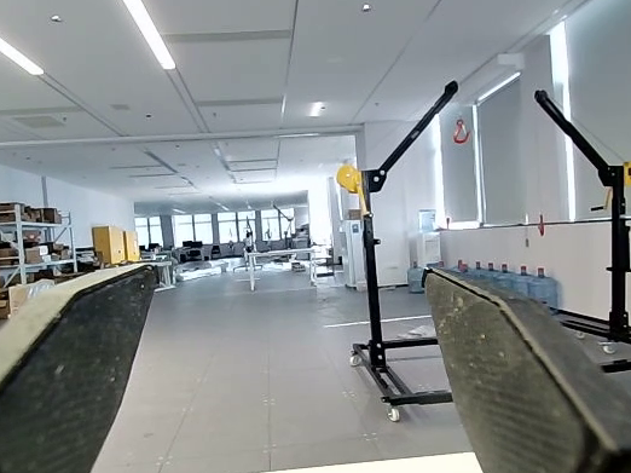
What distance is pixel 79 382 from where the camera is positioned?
0.063m

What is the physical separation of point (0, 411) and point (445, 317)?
3.23 inches

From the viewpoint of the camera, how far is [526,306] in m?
0.066

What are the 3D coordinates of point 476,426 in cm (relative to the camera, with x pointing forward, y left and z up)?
(7.3, -3.2, -3.7)

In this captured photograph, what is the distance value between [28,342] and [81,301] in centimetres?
1.1

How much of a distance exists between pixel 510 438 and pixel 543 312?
2.2 centimetres

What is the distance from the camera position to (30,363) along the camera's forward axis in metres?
0.052

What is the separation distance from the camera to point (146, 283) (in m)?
0.089

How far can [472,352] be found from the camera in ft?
0.244

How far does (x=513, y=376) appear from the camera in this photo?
62mm

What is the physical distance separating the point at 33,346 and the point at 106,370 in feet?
0.069

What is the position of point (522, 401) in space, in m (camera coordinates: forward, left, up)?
(0.060, -0.033, -0.026)

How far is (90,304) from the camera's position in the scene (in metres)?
0.066

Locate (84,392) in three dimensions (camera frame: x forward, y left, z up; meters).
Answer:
(0.064, 0.042, -0.028)

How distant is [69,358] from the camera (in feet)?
0.199

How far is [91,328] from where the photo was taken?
0.218ft
